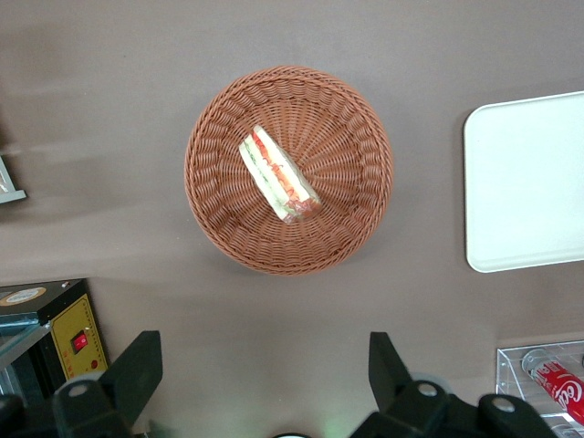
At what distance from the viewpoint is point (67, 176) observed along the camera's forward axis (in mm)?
555

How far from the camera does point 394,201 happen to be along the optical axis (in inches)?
22.08

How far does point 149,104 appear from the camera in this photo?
52.6cm

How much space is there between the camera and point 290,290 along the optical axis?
602mm

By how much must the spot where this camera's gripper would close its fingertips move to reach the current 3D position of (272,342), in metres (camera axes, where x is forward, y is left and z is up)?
(0.464, 0.027, -0.159)

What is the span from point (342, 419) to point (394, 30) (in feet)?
2.19

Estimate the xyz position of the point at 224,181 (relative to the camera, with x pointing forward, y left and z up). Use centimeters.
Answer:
(54.4, 10.7, 6.6)

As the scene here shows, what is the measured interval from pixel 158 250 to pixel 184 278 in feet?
0.21

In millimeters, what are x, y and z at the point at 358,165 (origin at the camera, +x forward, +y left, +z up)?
(533, -96, 88)

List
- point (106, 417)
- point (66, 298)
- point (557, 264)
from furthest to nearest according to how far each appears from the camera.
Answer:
1. point (557, 264)
2. point (66, 298)
3. point (106, 417)

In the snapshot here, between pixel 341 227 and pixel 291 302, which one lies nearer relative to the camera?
pixel 341 227

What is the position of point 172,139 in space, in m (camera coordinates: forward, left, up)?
(0.539, 0.186, 0.129)

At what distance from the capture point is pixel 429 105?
20.60 inches

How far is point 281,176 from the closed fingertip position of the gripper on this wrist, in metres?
0.31

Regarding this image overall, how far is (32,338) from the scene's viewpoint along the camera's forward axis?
46.8 cm

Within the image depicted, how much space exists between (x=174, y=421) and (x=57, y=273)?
34.9cm

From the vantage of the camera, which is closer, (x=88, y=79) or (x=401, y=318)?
(x=88, y=79)

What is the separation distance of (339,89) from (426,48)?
0.16 m

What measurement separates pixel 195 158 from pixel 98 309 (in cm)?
33.9

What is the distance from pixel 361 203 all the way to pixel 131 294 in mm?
417

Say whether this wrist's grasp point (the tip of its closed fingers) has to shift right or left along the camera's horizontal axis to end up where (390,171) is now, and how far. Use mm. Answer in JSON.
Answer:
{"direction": "right", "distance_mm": 144}

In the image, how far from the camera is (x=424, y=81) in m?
0.52

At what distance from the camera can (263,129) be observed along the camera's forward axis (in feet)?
1.63

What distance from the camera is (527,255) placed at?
580mm

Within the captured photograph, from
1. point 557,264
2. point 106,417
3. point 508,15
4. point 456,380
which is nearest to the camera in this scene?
point 106,417

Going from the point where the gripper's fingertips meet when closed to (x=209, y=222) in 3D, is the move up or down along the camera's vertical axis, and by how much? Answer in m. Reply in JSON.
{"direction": "up", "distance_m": 0.055}

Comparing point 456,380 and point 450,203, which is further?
point 456,380
